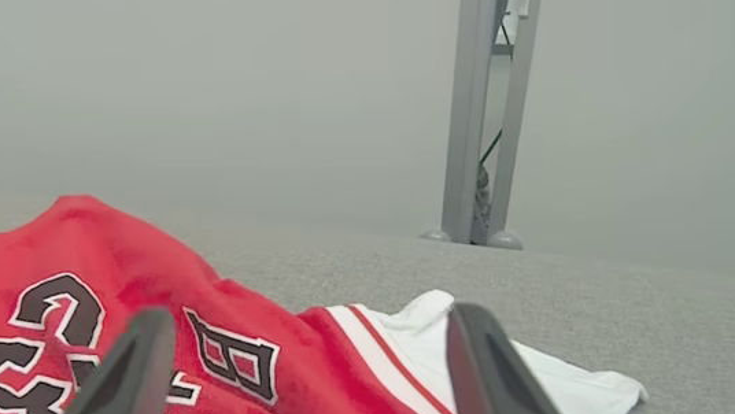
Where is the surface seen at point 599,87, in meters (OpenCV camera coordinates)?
(0.221, -0.115, 0.693)

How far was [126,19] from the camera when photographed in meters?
0.730

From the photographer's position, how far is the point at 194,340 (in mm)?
274

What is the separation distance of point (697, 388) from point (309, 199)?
0.521 meters

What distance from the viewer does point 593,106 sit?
0.703m

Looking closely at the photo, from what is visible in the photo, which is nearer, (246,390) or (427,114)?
(246,390)

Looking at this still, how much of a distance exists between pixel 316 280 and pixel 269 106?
1.288 feet

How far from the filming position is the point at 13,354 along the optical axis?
26.2 cm

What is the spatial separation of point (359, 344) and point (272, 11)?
0.501 meters

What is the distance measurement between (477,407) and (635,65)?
658 mm

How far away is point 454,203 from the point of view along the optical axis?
2.504 ft

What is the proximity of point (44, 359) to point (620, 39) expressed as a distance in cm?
59.2

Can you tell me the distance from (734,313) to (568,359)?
0.416ft

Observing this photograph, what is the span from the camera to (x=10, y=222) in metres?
0.454

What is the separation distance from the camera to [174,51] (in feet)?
2.412

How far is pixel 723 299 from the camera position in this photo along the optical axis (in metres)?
0.410

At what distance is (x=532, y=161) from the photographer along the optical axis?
73.6 cm

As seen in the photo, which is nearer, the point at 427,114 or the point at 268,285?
the point at 268,285

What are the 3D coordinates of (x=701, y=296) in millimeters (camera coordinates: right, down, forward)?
(193, 53, 412)

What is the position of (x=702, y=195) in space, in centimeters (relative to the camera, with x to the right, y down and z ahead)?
(33.2, -1.0, 71.5)

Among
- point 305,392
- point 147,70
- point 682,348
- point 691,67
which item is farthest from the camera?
point 147,70

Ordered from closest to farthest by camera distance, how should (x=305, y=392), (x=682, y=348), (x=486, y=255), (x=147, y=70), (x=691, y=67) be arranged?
(x=305, y=392) → (x=682, y=348) → (x=486, y=255) → (x=691, y=67) → (x=147, y=70)

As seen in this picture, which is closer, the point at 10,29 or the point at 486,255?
the point at 486,255
